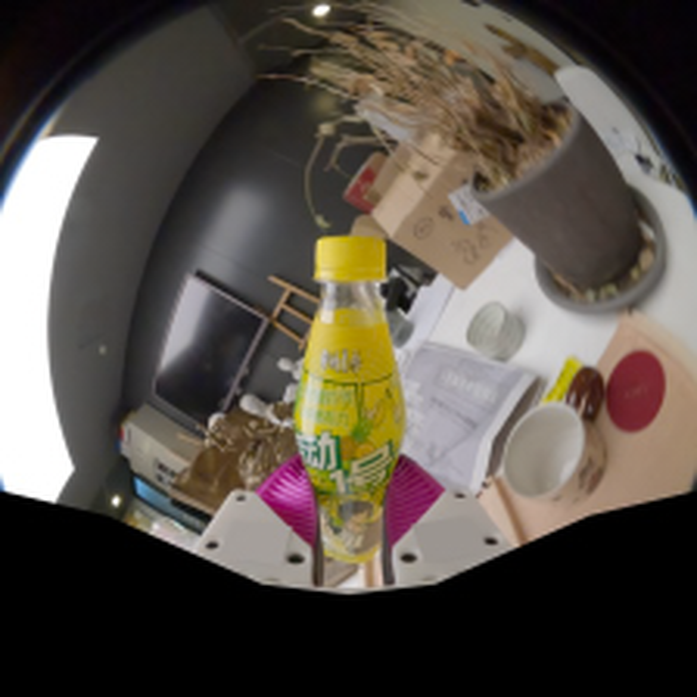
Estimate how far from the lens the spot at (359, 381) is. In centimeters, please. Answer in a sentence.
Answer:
Seen from the camera, the spot at (359, 381) lies at a depth of 9.6 cm.
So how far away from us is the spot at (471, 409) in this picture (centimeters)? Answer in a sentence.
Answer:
The z-distance from the camera to the spot at (471, 409) is 38.0 cm.
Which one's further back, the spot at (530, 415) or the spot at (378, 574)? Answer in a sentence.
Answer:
Between the spot at (530, 415) and the spot at (378, 574), the object deeper in the scene is the spot at (378, 574).
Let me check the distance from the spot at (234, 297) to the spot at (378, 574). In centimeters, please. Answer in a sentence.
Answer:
The 3D distance between the spot at (234, 297) and the spot at (378, 574) comes to 231.8 cm.
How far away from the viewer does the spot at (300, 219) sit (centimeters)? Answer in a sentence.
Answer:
The distance between the lens and the spot at (300, 219) is 207.9 cm.
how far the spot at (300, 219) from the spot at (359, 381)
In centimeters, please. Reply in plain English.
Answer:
Straight-line distance, the spot at (300, 219) to the spot at (359, 381): 229.7 cm.
